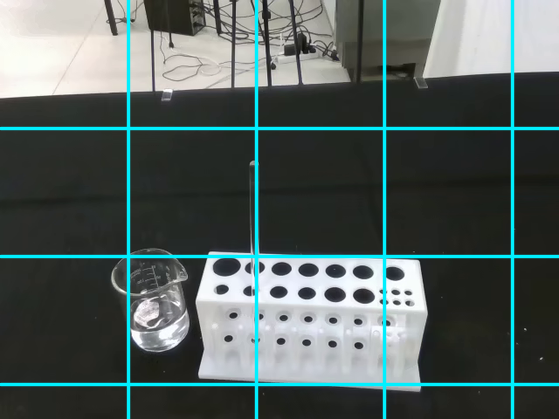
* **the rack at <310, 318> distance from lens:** 532 millimeters
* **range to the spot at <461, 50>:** 1682 millimeters
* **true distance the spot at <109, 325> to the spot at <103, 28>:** 2900 millimeters
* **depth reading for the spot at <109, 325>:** 624 millimeters
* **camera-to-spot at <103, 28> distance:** 3130 millimeters
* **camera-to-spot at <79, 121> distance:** 977 millimeters
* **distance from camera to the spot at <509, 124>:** 933 millimeters
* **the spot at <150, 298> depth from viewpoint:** 543 millimeters
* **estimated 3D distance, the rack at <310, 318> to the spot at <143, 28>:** 2962 millimeters
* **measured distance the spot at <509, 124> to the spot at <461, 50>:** 844 millimeters
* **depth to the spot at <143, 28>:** 3123 millimeters
